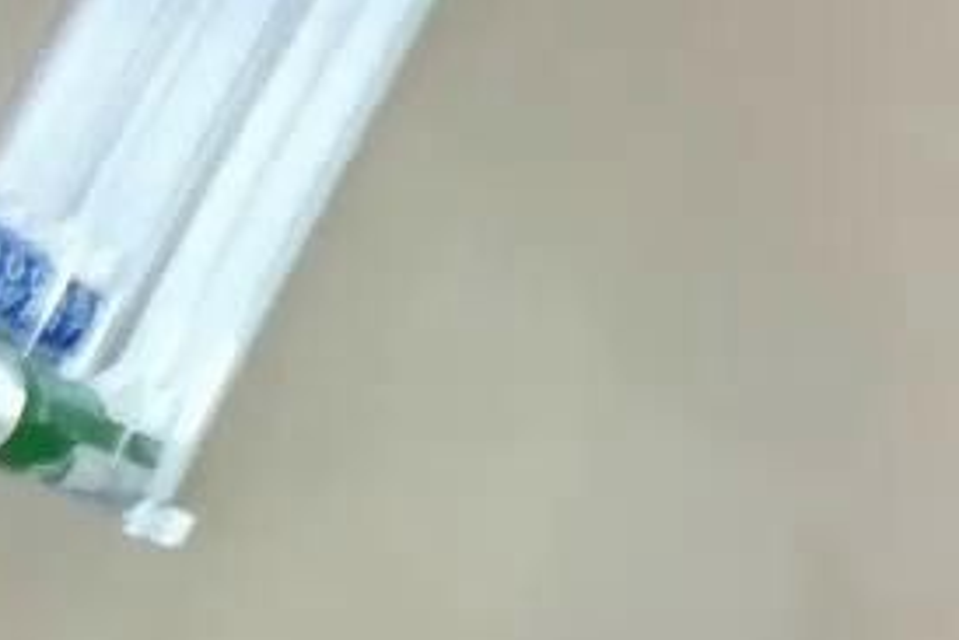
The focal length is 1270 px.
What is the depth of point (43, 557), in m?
0.68
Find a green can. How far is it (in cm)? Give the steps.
Position in the image: (1, 410)
Edge pixels: (31, 474), (58, 377)
Size in the image = √((58 − 31)² + (474 − 377)²) = 101 px
True size ≈ 4.6 cm
Distance from the camera = focal length × true size ÷ size in the image = 1270 × 4.6 ÷ 101 = 57.8 cm
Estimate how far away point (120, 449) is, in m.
0.61
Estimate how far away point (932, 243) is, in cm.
55.0
